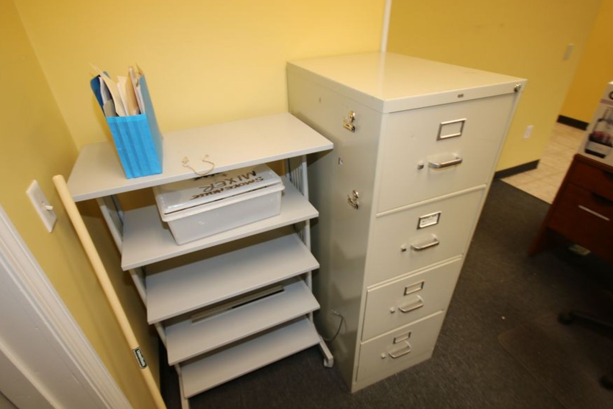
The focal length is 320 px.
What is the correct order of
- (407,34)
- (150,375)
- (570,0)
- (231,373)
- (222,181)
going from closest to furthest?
(150,375)
(222,181)
(231,373)
(407,34)
(570,0)

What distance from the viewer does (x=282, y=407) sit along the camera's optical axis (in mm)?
1343

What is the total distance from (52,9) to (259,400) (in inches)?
61.0

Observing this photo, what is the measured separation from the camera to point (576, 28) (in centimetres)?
236

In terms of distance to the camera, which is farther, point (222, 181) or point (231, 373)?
point (231, 373)

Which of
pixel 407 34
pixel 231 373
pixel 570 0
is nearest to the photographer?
pixel 231 373

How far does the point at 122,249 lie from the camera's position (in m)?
1.00

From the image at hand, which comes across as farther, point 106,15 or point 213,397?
point 213,397

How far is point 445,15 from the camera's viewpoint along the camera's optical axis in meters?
1.87

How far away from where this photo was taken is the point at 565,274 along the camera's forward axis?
195 centimetres

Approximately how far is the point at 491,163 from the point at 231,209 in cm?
83

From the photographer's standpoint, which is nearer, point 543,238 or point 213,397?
point 213,397

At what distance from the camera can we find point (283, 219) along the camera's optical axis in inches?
43.6

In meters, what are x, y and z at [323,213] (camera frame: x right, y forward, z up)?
(0.07, 1.28, -0.04)

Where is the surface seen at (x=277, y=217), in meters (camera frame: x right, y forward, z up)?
(-0.10, 1.12, -0.04)

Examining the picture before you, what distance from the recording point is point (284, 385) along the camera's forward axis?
4.67 ft

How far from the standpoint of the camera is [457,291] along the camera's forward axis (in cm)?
186

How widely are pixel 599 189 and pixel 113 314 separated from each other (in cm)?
222

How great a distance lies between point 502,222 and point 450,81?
1880 millimetres

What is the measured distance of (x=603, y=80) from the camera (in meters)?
3.47

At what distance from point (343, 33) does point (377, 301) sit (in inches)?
41.3

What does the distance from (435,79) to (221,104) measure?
0.76 m

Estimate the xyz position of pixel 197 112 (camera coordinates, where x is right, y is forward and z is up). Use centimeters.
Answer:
(-41, 122, 34)
